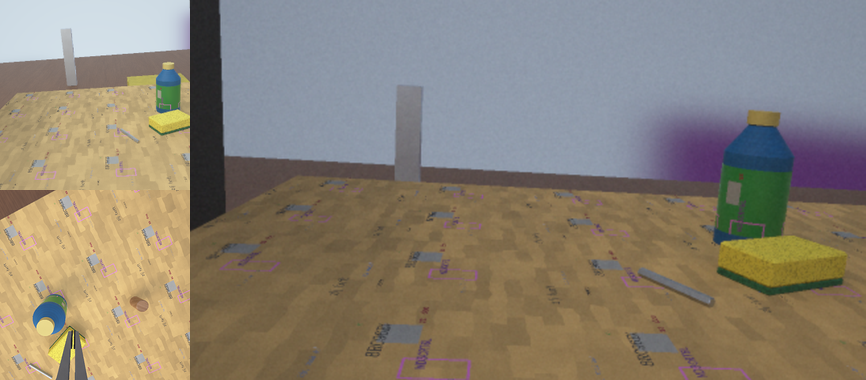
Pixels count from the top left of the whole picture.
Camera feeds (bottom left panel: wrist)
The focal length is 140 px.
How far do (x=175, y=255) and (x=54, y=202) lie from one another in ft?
1.089

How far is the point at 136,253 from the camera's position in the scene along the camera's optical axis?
387 mm

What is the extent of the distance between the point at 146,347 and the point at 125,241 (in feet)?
0.963

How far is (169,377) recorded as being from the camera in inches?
17.79

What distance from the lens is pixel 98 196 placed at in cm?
35.4

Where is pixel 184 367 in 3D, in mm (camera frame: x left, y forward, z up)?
(-250, 454, -236)

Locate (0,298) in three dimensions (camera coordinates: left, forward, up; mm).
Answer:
(250, 347, -36)

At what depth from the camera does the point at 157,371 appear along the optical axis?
44.4cm

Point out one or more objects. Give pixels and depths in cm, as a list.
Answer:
- cylinder (139, 304): 36.0 cm
- bottle (50, 315): 25.9 cm
- sponge (60, 344): 36.0 cm

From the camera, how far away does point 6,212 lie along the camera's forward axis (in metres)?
0.868

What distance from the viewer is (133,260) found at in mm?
389

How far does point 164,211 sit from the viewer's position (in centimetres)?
38.4

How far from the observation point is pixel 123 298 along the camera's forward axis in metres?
0.399
